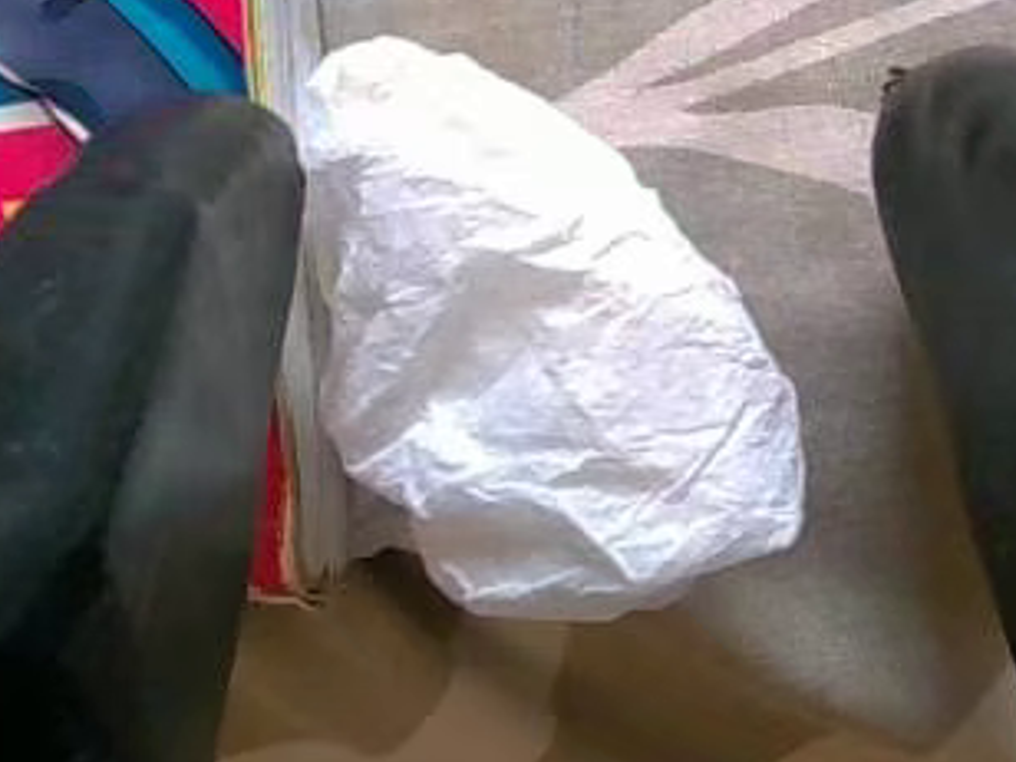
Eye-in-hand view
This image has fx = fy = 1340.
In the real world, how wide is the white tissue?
3.2 cm
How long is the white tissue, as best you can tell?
5.1 cm
